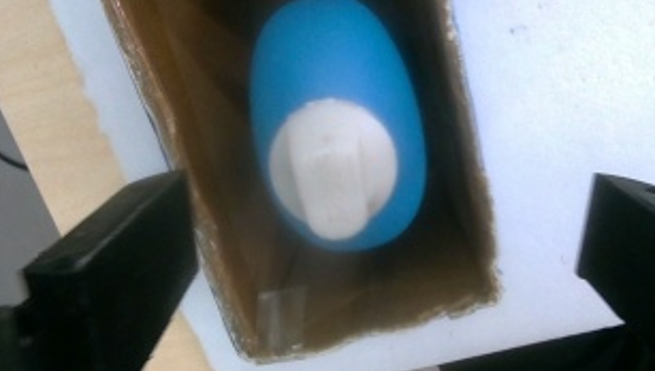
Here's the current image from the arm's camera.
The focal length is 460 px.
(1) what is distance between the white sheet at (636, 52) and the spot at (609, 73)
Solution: around 2.0 cm
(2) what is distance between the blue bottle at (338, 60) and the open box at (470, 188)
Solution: around 6.1 cm
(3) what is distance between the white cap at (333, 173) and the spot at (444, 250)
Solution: around 10.9 cm
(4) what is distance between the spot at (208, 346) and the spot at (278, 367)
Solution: around 5.8 cm
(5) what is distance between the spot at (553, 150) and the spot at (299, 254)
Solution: around 17.9 cm
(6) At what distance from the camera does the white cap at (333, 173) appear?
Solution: around 10.9 cm
